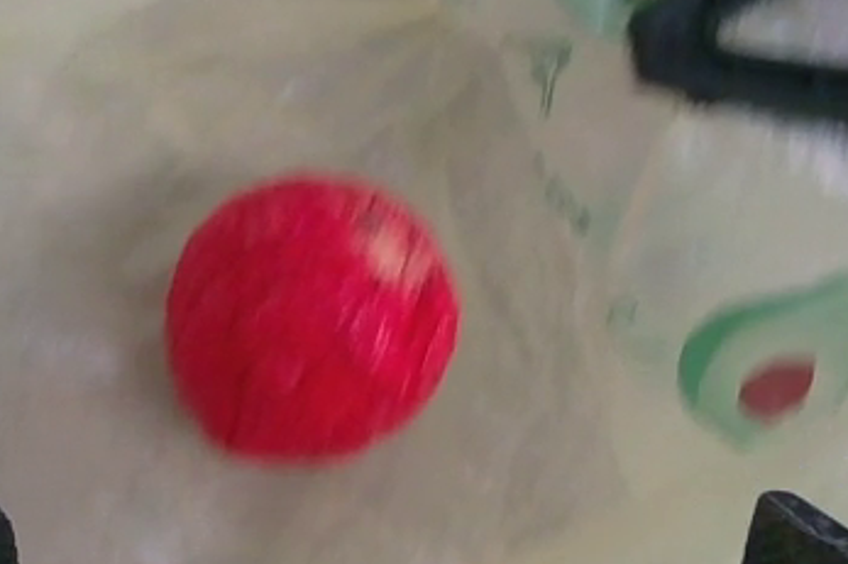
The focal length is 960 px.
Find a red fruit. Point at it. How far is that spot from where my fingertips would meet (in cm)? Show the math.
Where the fingertips would meet: at (379, 548), depth ≈ 9.6 cm
Red fruit: at (314, 323), depth ≈ 19.8 cm
Ahead = object depth - fingertip depth = 19.8 - 9.6 = 10.2 cm
Right of the fingertips ≈ -1.2 cm
Down from the fingertips ≈ -1.1 cm
Straight-line distance = √(ahead² + right² + down²) = √(10.2² + (-1.2)² + (-1.1)²) = 10.3 cm
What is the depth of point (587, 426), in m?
0.290
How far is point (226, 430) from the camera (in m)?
0.207
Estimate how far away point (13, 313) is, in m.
0.226
